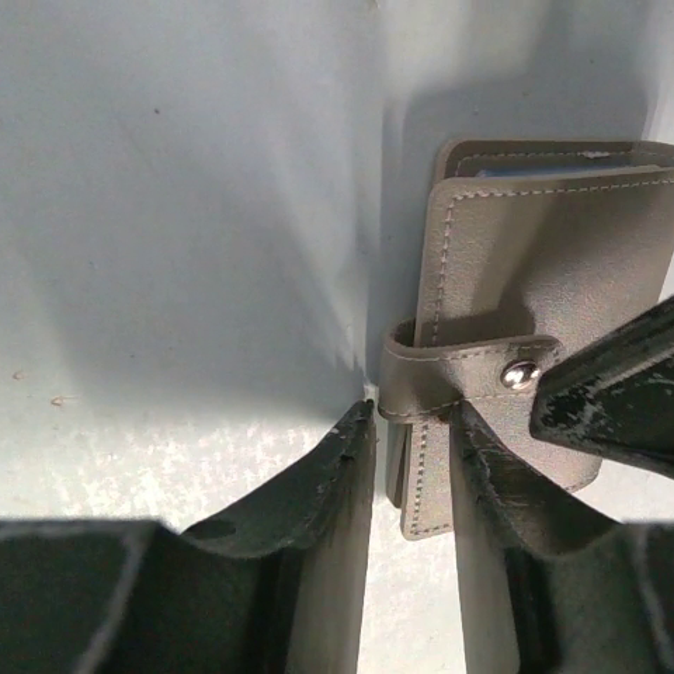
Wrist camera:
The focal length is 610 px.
Query: What side-to-side motion aligns the claw with the grey-taupe card holder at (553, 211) (meters)? Round it. Answer in JSON. Positive means right.
Result: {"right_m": 0.03}
Query: After a 0.05 m push forward along its pointing axis, is the end effector still shy of the grey-taupe card holder? Answer in JSON.
Result: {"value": false}
